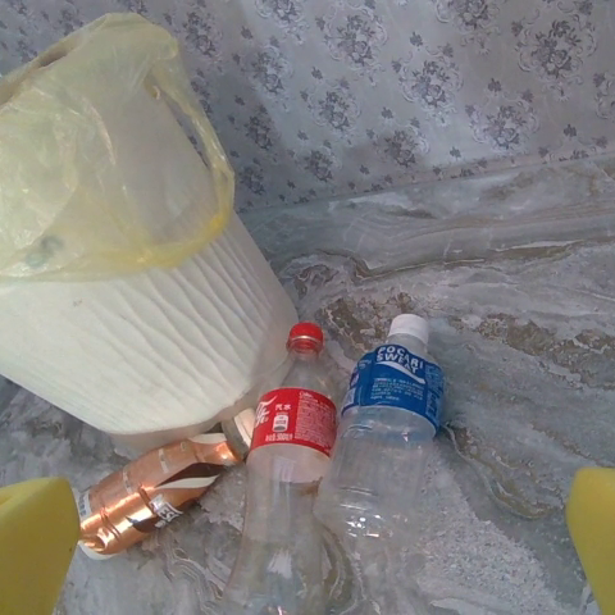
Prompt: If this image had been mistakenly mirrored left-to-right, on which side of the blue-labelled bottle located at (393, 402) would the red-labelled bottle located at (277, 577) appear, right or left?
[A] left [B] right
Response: B

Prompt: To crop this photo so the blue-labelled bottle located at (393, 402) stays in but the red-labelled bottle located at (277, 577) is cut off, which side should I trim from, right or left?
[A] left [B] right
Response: A

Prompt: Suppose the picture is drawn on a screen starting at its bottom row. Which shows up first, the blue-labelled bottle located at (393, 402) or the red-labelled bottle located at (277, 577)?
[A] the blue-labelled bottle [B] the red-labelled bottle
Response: B

